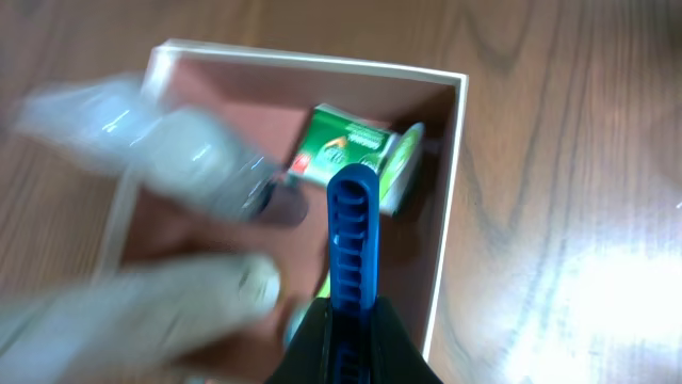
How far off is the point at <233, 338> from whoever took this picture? roughly 27.4 centimetres
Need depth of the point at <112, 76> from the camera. roughly 33.0 centimetres
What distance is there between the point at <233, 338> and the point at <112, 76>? roughly 27.1 centimetres
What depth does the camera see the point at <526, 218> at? roughly 26.0 centimetres
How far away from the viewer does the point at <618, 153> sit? roughly 25.8 centimetres
